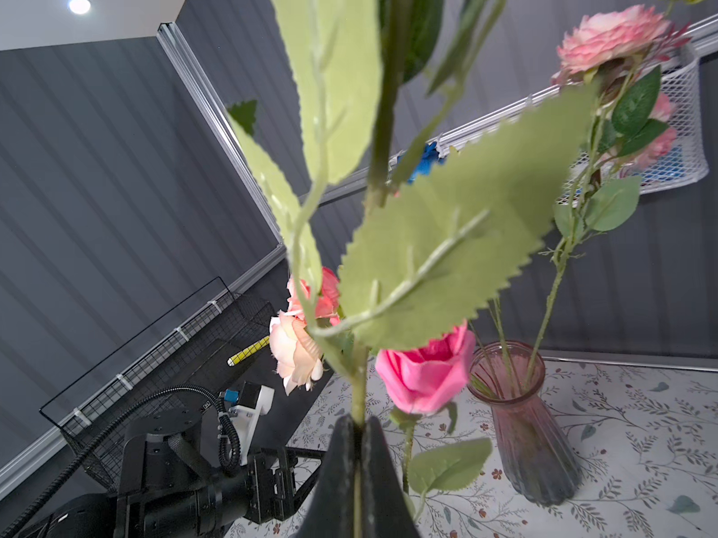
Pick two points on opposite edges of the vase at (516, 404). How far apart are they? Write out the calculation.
Physical size ≈ 22.4 cm
Edges: (495, 342), (551, 504)
Size in pixels = √((551 - 495)² + (504 - 342)²) = 171 px
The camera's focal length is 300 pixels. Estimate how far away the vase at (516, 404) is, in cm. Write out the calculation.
Depth = focal length × physical size / size in pixels = 300 × 22.4 / 171 = 39.3 cm
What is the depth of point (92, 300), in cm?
57.8
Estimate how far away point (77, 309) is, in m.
0.561
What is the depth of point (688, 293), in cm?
46.9
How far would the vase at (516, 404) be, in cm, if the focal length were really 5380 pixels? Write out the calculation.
Depth = focal length × physical size / size in pixels = 5380 × 22.4 / 171 = 704.7 cm
